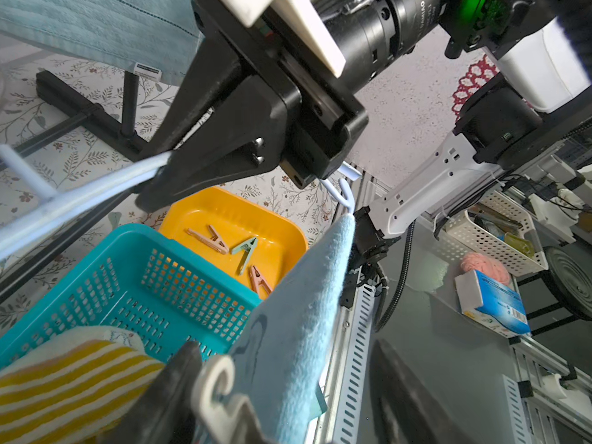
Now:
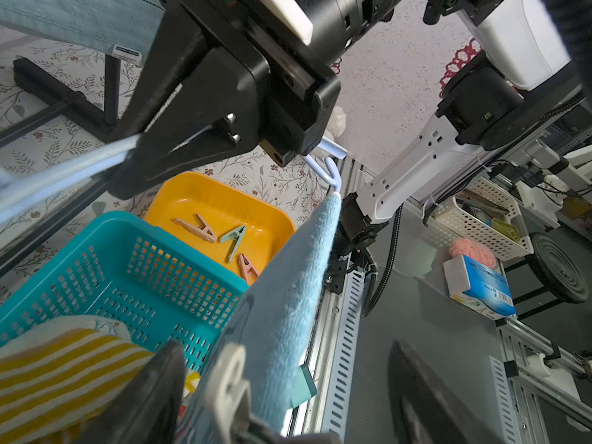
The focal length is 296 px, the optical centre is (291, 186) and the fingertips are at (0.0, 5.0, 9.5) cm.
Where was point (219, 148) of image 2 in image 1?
[242, 167]
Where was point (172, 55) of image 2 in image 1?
[209, 79]
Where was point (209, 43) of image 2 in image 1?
[244, 70]
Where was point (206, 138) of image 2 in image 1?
[231, 157]
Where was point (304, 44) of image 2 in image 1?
[335, 77]
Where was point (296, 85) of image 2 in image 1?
[324, 114]
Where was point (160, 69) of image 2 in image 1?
[196, 92]
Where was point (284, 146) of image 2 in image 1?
[304, 169]
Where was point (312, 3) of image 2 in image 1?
[343, 37]
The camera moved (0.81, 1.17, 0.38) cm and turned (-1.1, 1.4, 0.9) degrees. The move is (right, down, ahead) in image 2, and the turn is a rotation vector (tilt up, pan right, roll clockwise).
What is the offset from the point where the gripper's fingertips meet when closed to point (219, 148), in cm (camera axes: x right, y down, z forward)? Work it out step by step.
Same point in image 1: (242, 167)
Lens distortion: small, but non-square pixels can throw off triangulation
Estimated depth ~ 14.7 cm
Right of the camera = (x - centre x) * depth / focal length = (219 - 291) * 14.7 / 296 = -3.6 cm
Down from the camera = (y - centre y) * depth / focal length = (148 - 186) * 14.7 / 296 = -1.9 cm
Offset = (right, down, depth) - fingertips = (-3.6, -1.9, 14.7) - (0.0, 5.0, 9.5) = (-3.6, -6.9, 5.2) cm
Would closing now pinch that exact spot? no
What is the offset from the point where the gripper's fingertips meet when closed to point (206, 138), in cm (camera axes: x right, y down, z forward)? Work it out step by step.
Same point in image 1: (231, 157)
Lens distortion: small, but non-square pixels can throw off triangulation
Estimated depth ~ 14.4 cm
Right of the camera = (x - centre x) * depth / focal length = (206 - 291) * 14.4 / 296 = -4.1 cm
Down from the camera = (y - centre y) * depth / focal length = (138 - 186) * 14.4 / 296 = -2.3 cm
Offset = (right, down, depth) - fingertips = (-4.1, -2.3, 14.4) - (0.0, 5.0, 9.5) = (-4.1, -7.3, 4.9) cm
Would closing now pinch that exact spot? no
